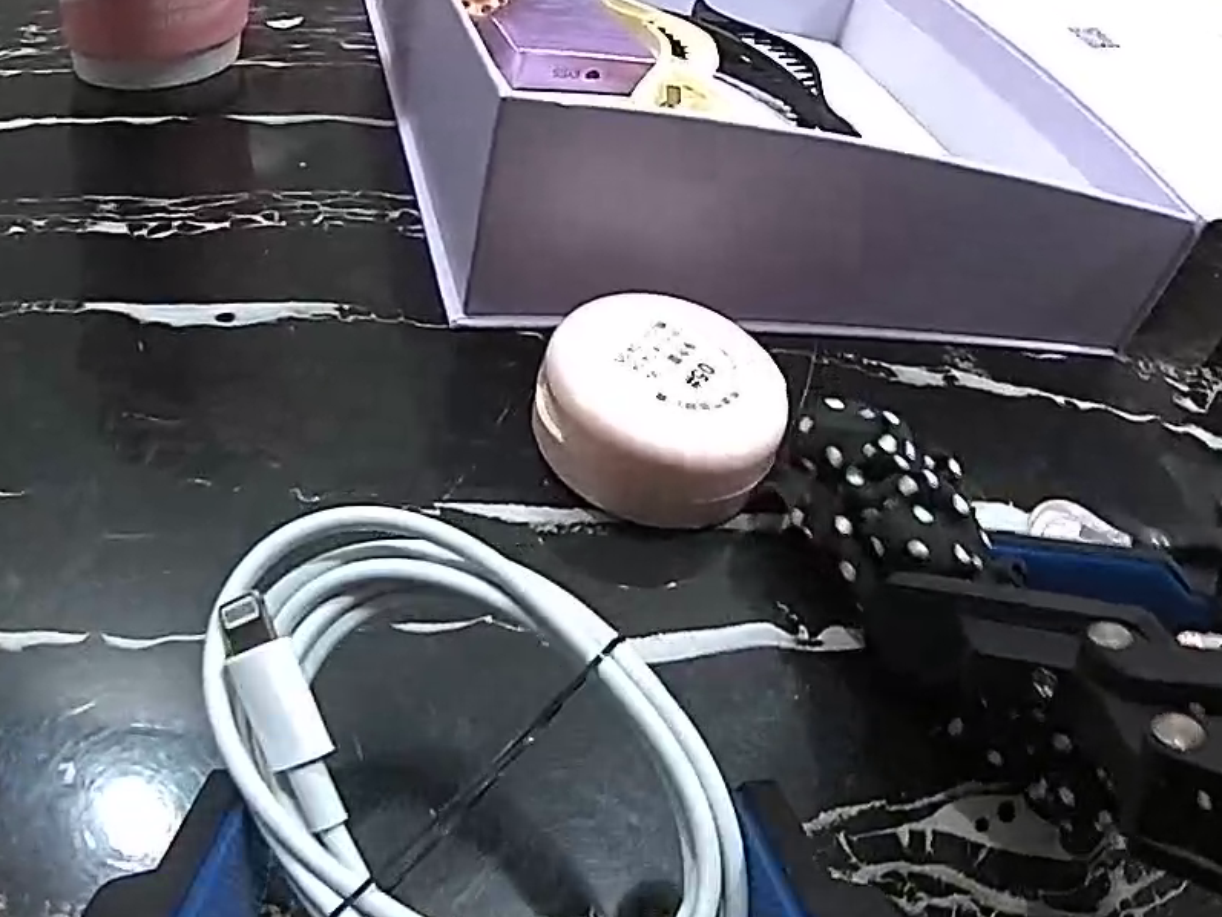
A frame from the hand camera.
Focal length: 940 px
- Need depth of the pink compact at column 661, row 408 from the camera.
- 0.167 metres.
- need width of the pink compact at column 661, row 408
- 0.046 metres.
